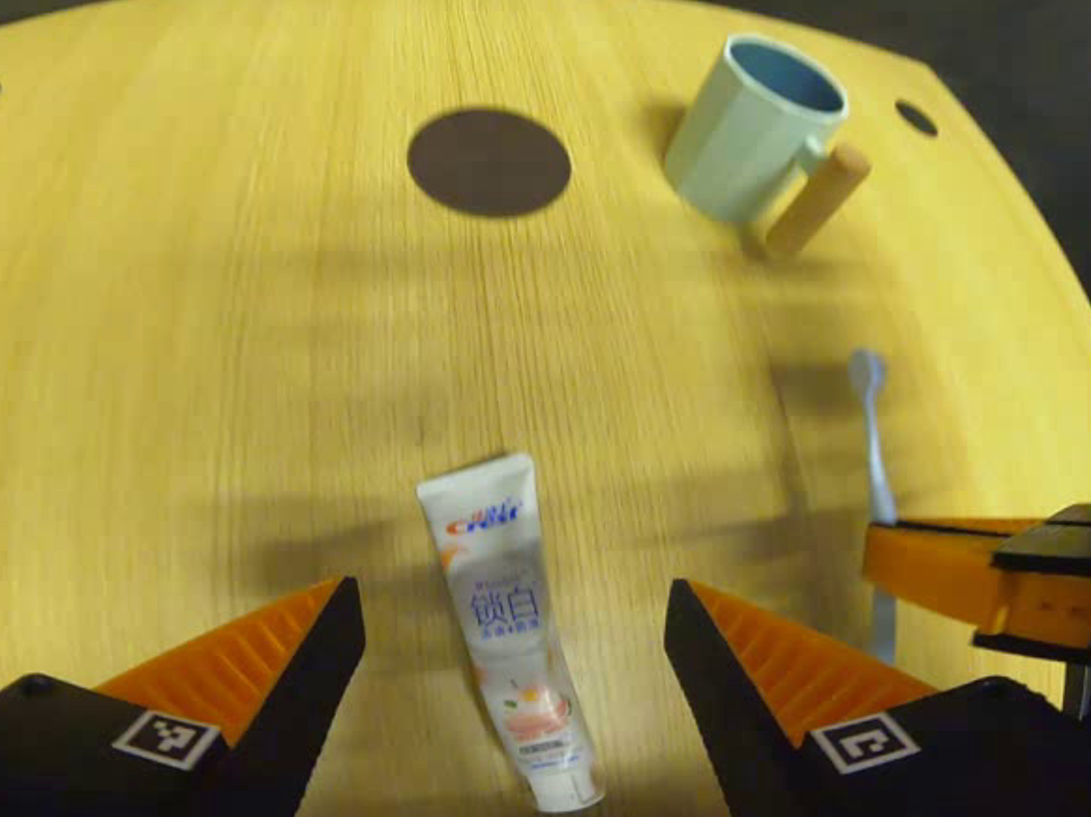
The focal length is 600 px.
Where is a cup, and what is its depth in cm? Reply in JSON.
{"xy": [754, 128], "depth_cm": 28.9}
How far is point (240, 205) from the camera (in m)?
0.303
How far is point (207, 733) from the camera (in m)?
0.067
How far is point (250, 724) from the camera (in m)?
0.077
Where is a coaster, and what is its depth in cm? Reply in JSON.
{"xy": [490, 163], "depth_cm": 34.5}
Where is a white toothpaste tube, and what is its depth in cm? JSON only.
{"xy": [510, 626], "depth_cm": 20.3}
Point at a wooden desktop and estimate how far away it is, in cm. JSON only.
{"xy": [68, 364], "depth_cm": 24.1}
